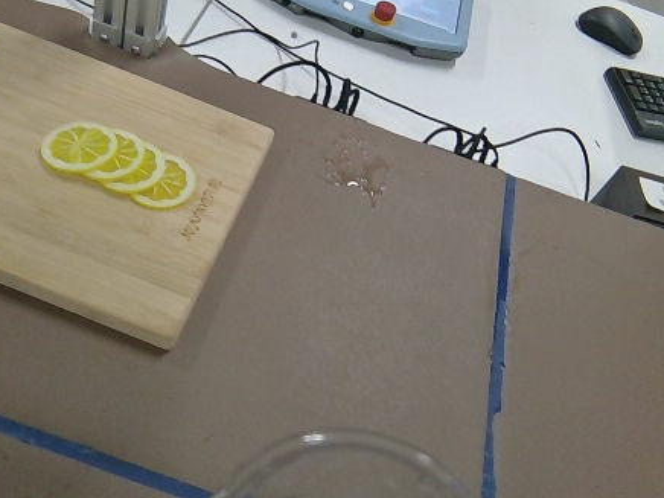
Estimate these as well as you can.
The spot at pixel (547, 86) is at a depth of 1.022 metres.
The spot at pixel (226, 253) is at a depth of 0.553 metres.
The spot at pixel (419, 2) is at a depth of 1.013 metres.
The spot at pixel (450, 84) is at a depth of 0.957 metres.
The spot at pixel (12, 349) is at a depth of 0.454 metres.
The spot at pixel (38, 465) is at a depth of 0.418 metres.
